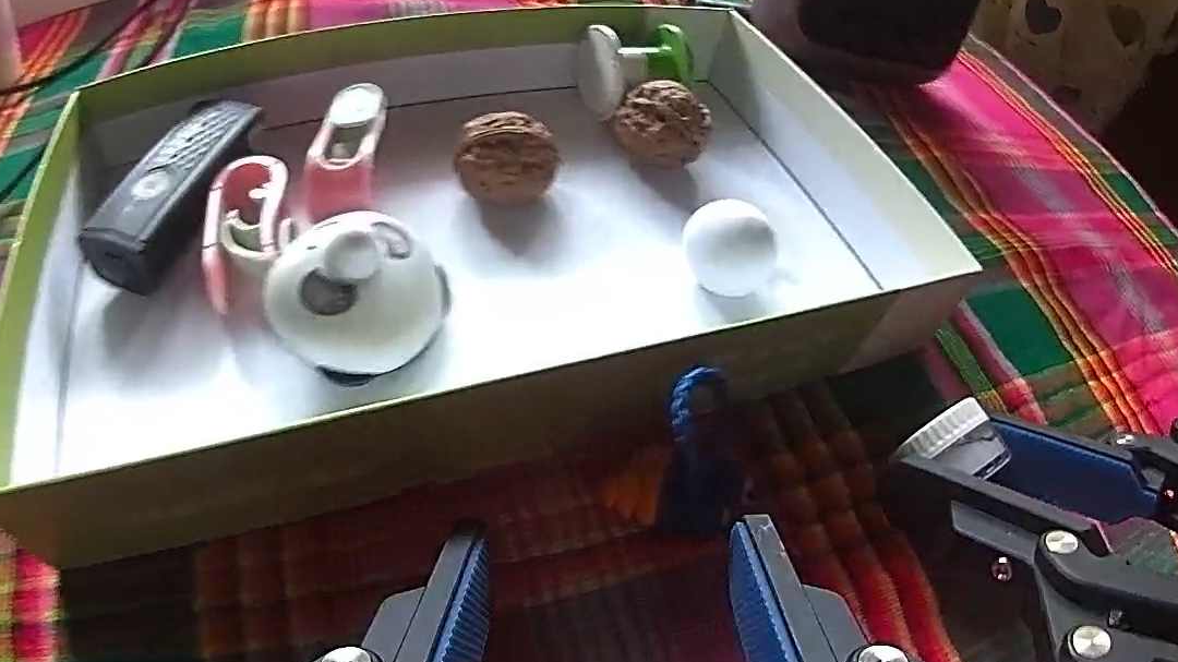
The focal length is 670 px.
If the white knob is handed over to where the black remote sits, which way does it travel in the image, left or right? Left
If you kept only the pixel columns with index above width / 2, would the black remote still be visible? No
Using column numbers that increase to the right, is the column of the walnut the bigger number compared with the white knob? No
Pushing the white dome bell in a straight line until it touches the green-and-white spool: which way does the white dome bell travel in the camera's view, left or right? Right
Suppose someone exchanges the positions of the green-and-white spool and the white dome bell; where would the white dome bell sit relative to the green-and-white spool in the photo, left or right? Right
